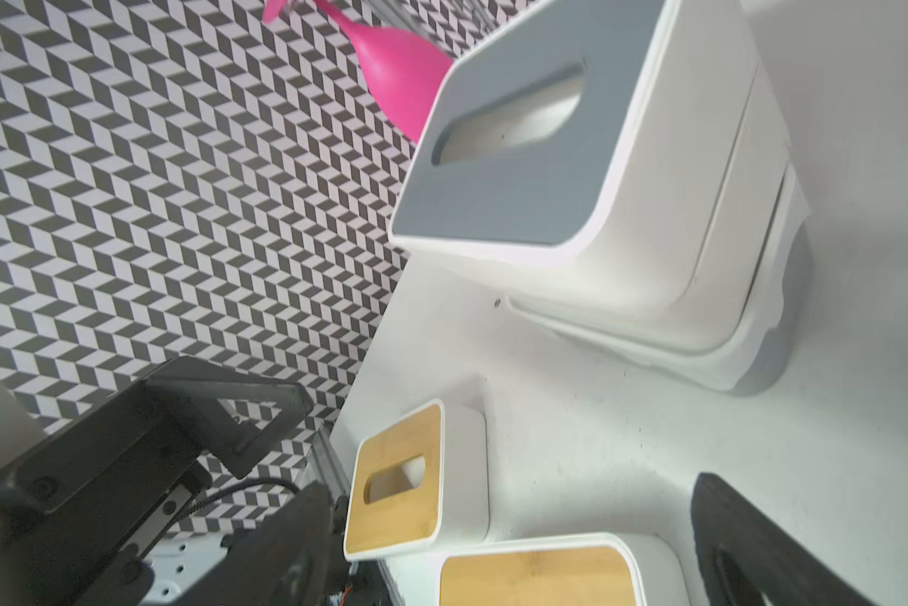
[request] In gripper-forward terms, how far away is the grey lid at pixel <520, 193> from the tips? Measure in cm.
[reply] 8.0
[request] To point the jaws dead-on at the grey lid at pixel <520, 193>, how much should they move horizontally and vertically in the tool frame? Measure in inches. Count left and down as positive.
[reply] (-0.4, -2.2)
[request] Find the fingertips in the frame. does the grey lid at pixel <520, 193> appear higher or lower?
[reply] higher
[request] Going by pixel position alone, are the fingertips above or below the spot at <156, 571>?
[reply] above
